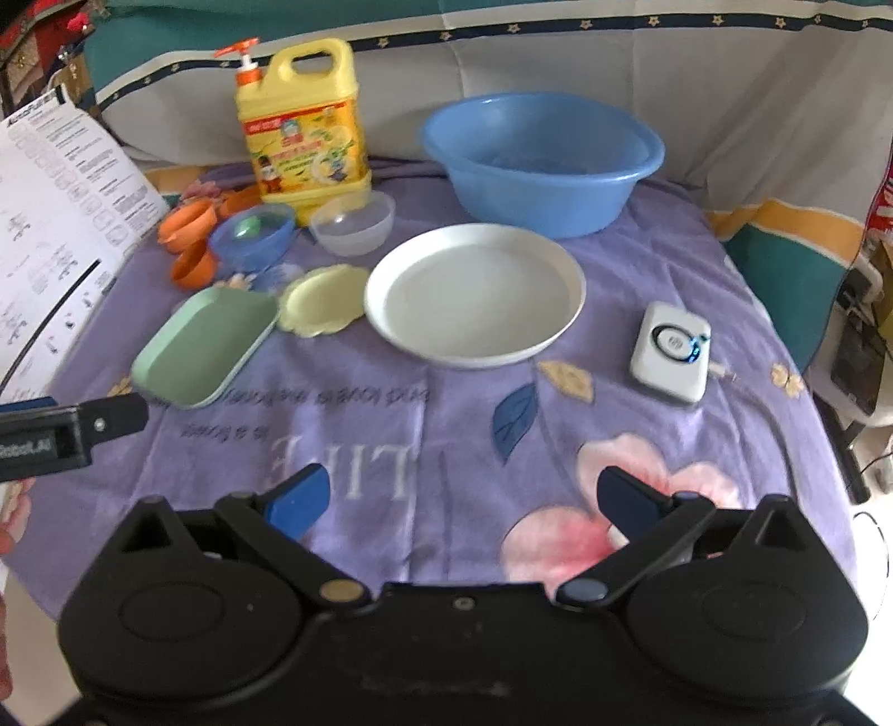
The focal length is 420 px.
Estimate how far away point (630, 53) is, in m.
0.391
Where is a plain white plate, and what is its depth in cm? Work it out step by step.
Position in the image: (463, 296)
Opposite edges: (364, 296), (584, 296)
Apparent span = 584 - 364 = 220 px
Actual span ≈ 18.9 cm
Depth = focal length · actual span / apparent span = 420 · 18.9 / 220 = 36.1 cm
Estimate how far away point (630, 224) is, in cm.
44.6
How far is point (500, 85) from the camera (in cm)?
48.5
